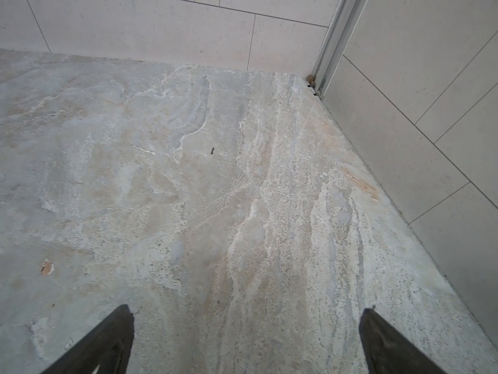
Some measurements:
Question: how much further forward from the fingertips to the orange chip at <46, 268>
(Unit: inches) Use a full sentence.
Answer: Along the tool axis, the orange chip at <46, 268> sits beyond the tool tip by 2.0 inches.

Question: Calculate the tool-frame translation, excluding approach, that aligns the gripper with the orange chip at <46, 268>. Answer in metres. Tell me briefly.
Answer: Move 0.145 metres to the left and 0.022 metres down.

